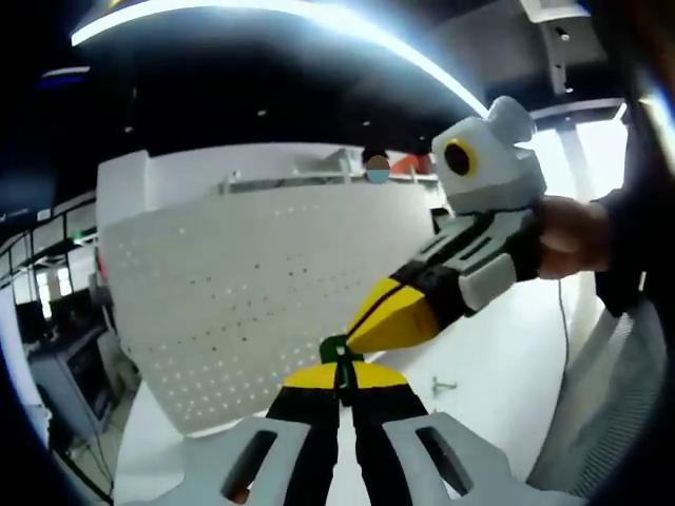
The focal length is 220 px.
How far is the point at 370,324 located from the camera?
0.11 meters

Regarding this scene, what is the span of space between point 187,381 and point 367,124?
3561 mm

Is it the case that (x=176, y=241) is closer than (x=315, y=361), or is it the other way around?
(x=176, y=241)

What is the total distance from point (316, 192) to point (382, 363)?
362 millimetres

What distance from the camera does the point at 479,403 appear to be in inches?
9.12

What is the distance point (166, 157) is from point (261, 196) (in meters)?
2.83

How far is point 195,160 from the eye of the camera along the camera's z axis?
7.017 feet

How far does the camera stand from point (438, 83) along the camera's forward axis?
2.27 meters

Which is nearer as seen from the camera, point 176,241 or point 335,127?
point 176,241

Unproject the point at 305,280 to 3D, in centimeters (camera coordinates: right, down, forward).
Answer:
(-5.9, 3.9, 36.8)

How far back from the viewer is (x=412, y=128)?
3.34 m

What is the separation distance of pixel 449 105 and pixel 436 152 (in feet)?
13.34

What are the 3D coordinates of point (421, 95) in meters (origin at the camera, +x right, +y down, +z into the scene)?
(1.180, -2.380, 2.504)

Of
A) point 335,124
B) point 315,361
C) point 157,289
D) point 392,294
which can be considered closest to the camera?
point 392,294

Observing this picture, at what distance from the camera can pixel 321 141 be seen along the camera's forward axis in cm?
303.6

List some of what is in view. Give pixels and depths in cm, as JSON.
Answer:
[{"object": "white perforated mounting plate", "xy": [243, 278], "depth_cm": 31.0}, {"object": "small metal hook", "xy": [444, 386], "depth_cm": 29.8}, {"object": "white table", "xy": [506, 368], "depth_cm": 27.5}]

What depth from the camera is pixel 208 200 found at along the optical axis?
281 millimetres

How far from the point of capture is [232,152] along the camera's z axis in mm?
2380
